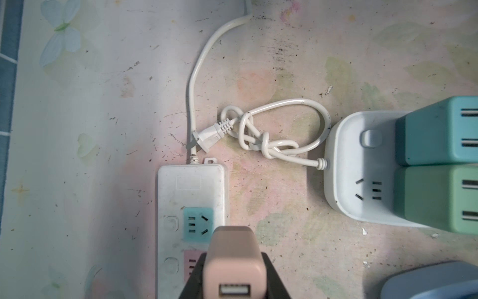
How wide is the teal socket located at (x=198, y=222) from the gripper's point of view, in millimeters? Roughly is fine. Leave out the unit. 33
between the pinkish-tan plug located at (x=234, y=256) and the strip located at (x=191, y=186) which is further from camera strip
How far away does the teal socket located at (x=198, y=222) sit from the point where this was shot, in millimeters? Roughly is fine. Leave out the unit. 179
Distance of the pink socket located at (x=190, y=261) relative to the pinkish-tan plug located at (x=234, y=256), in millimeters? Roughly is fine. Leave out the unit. 135
